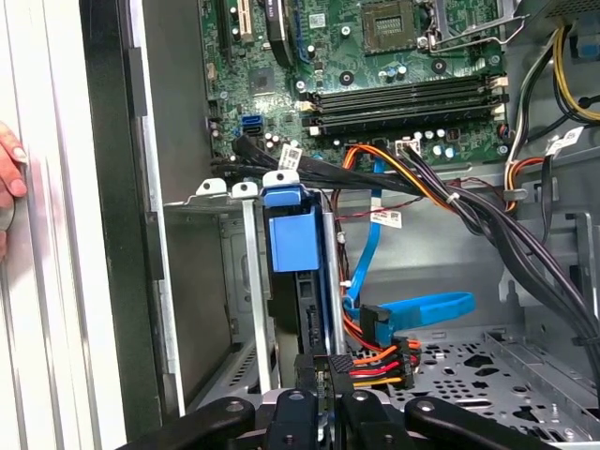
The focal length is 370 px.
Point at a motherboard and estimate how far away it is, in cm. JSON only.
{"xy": [322, 77], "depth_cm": 31.1}
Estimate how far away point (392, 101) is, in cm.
29.9
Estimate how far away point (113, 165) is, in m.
0.17
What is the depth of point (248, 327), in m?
0.34
